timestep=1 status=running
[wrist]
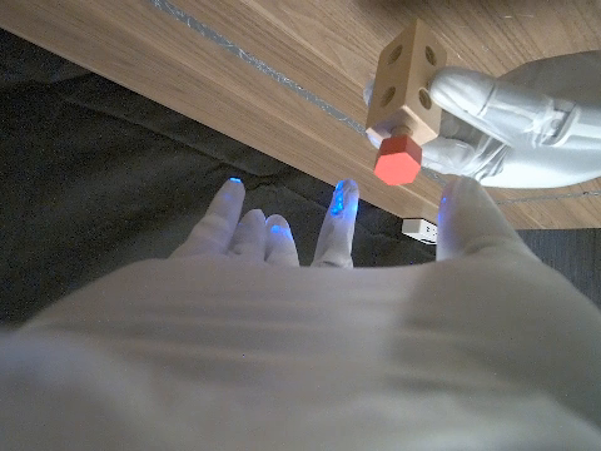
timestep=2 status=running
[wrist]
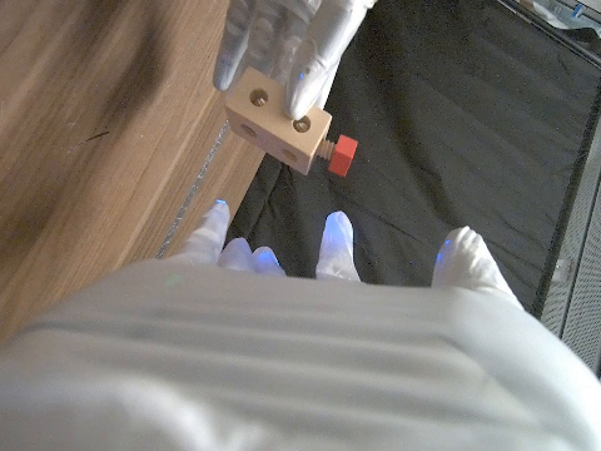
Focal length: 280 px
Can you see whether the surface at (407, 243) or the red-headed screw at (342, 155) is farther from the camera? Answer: surface at (407, 243)
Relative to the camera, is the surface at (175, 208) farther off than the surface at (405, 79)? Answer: no
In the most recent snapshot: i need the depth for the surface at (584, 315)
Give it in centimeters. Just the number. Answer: 113.0
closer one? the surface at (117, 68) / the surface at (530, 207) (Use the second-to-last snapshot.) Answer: surface at (117, 68)
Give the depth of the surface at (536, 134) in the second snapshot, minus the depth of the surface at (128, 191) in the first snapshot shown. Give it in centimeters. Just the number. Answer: 25.7
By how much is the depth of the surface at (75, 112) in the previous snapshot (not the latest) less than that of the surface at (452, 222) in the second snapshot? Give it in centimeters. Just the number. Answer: 22.2
